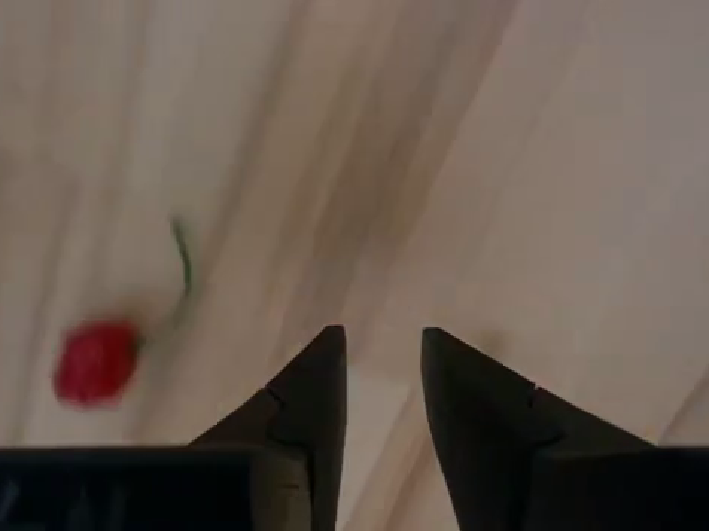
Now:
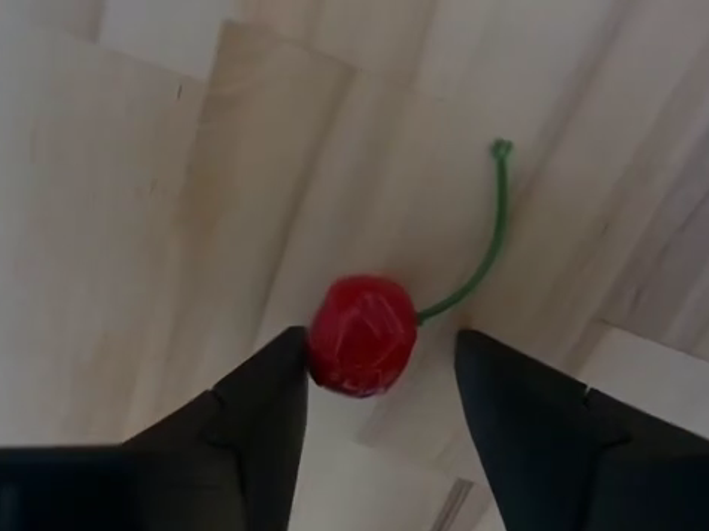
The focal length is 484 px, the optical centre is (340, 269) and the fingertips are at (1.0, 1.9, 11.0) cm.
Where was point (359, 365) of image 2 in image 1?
[93, 386]
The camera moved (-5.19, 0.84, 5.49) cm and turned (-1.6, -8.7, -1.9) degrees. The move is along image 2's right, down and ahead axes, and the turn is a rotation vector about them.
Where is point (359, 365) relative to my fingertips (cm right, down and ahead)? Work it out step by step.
In image 1: (93, 386)
Lens distortion: small
Corrected for the turn = (93, 386) rotated by (1.6, 8.7, 1.9) degrees = (178, 358)
Parallax in x = 178 - 359 = -181 px
Pixels from centre = 178 - 340 = -162 px
Depth = (focal length × move right - pixels from centre × move ahead) / parallax = (484 × (-5.19) - (-162) × 5.49) / (-181) = (-2511.96 - (-889.38)) / (-181) = -1622.58 / (-181) = 9.0 cm
Right of the camera = (x - centre x) × depth / focal length = (359 - 340) × 9.0 / 484 = 0.4 cm
Down from the camera = (y - centre y) × depth / focal length = (365 - 269) × 9.0 / 484 = 1.8 cm
Offset = (right, down, depth) - fingertips = (0.4, 1.8, 9.0) - (1.0, 1.9, 11.0) = (-0.6, -0.1, -2.0) cm
Would closing now pinch that exact spot? yes
